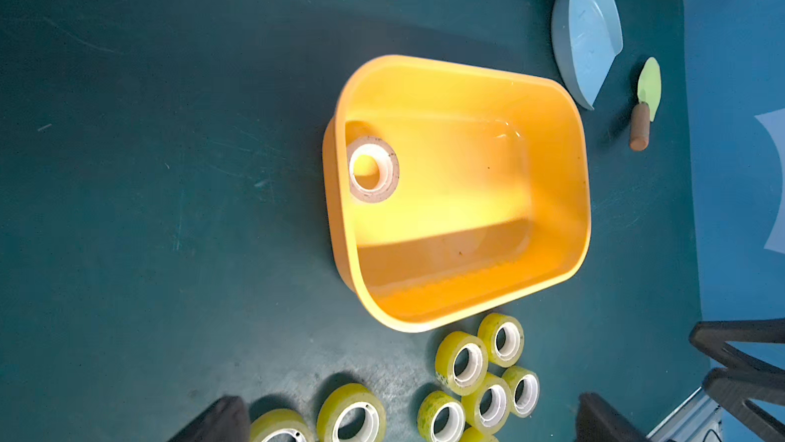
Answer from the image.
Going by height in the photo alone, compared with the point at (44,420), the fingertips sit higher.
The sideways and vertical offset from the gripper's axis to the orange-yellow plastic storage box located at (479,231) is 0.06 m right and 0.08 m down.
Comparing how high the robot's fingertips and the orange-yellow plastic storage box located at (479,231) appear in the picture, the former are lower.
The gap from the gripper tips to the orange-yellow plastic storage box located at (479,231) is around 0.24 m.
